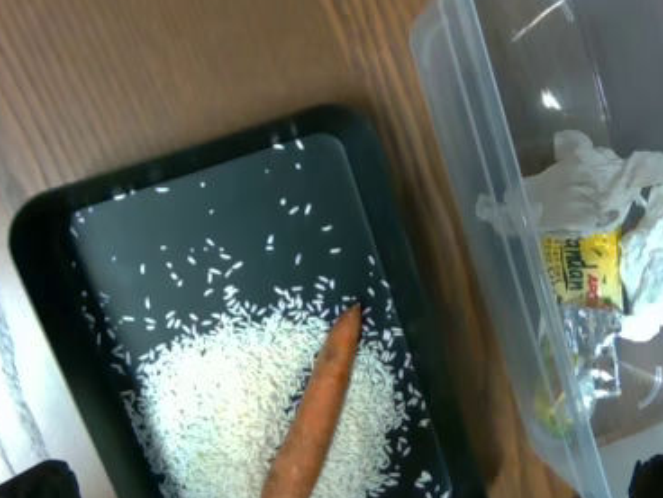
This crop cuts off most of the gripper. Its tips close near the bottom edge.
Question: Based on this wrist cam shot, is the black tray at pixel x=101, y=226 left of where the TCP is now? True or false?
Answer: true

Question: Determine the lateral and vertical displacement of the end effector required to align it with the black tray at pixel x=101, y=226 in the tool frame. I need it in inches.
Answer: left 5.3 in and down 1.6 in

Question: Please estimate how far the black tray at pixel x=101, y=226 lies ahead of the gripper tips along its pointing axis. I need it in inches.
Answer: roughly 8.9 in

